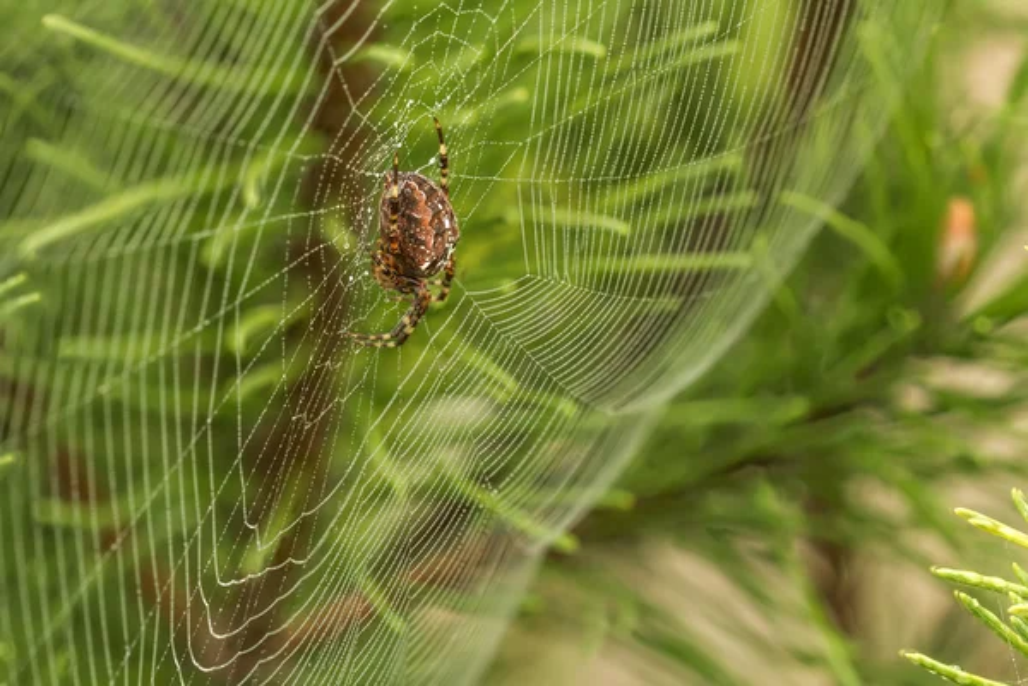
Estimate the distance that separates the spider at 413,244 and the spot at 427,532. I need it in cm. Tell me briefly. Just about 3.2 centimetres.
Estimate the distance that separates the spot at 518,42 and the spot at 722,78. I need it in cm. Tell me briefly. Just about 3.5 centimetres.
Determine whether the spider at 413,244 is located at a distance greater than 40 centimetres from the camera. Reply YES or NO. NO.
Is the spot at 722,78 less than 40 centimetres out from the lens? Reply YES or NO. YES.
